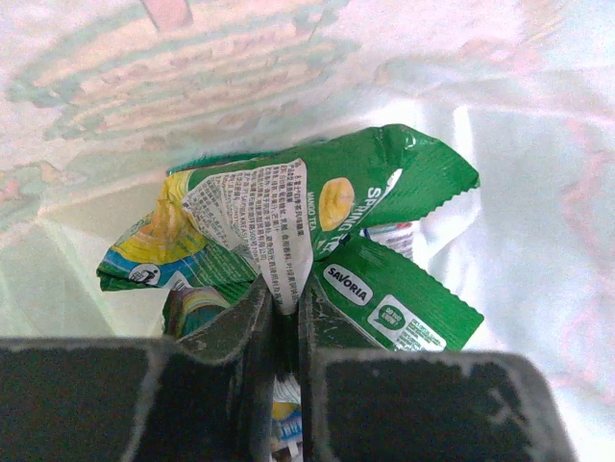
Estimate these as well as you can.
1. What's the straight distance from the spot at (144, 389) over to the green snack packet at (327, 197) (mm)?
87 mm
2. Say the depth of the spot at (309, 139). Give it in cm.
26.5 cm
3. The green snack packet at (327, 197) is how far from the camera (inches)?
4.7 in
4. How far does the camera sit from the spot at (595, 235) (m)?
0.252 m
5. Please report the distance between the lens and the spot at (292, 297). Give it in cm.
11.4 cm
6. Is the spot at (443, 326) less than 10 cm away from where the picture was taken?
no
